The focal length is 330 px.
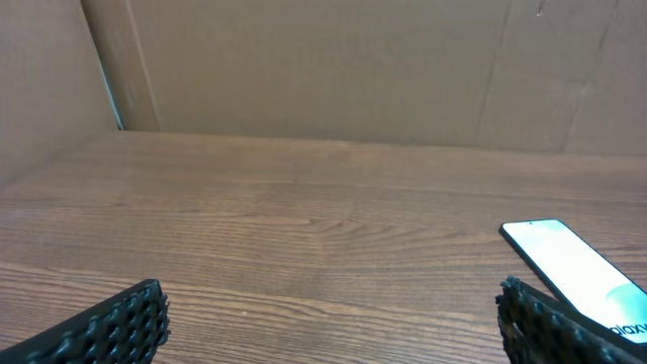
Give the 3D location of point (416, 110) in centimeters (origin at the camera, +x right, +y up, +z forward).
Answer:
(16.4, 12.9, 58.7)

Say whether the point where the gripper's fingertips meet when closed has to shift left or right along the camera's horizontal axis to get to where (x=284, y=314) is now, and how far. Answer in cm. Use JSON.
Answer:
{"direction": "left", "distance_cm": 3.4}

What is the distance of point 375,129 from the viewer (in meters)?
0.621

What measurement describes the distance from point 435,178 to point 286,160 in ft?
0.794

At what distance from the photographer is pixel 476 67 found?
0.533m

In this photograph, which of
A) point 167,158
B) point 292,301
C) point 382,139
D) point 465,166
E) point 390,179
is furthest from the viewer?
point 382,139

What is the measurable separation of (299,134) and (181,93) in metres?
0.260

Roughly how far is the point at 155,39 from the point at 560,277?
0.736 meters

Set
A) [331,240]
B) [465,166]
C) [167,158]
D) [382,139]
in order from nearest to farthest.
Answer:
[331,240] < [465,166] < [167,158] < [382,139]

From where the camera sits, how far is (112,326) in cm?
7.2

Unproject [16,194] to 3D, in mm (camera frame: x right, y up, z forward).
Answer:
(-449, -17, 475)

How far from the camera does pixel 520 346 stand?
85 millimetres

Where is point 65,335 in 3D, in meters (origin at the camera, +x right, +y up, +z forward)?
(-0.049, -0.029, 0.062)

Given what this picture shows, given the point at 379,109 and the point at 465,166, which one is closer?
the point at 465,166

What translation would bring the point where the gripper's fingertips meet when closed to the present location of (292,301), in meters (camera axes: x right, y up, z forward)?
(-0.028, -0.076, 0.206)

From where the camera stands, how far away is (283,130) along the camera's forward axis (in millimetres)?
659

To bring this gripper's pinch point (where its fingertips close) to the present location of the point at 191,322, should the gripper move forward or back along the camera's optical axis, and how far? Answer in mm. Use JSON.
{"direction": "forward", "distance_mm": 188}

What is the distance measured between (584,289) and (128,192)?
1.829 feet

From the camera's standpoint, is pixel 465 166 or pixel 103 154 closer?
pixel 465 166

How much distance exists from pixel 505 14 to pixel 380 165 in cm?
29.3

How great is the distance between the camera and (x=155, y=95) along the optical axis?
69.1cm

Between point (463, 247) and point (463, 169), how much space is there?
19.6 centimetres

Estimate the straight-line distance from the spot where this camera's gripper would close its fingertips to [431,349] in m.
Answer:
0.210

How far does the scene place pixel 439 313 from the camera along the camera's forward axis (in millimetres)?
287

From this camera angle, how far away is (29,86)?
0.547 m

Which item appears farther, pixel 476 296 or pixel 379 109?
pixel 379 109

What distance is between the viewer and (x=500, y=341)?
0.264 metres
